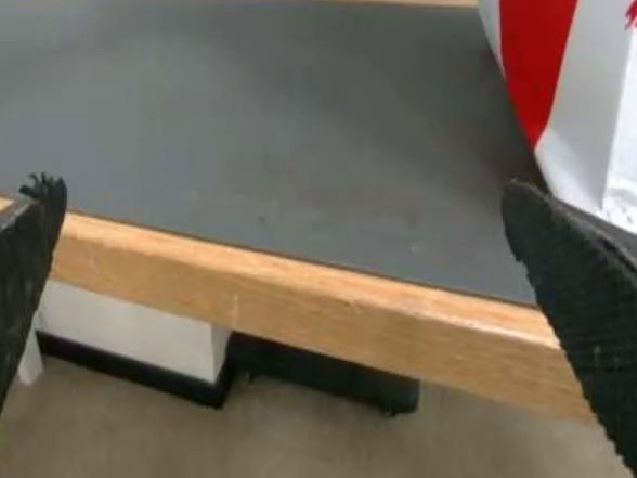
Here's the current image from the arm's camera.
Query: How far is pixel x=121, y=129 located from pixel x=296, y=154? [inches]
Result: 4.5 in
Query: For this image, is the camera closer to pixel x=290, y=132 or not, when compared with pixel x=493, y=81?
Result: yes
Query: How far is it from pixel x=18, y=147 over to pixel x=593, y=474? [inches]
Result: 47.2 in
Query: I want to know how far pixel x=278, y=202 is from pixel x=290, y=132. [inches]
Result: 2.7 in
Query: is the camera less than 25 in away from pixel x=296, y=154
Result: yes
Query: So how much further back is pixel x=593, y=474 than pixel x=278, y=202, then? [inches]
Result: 35.5 in
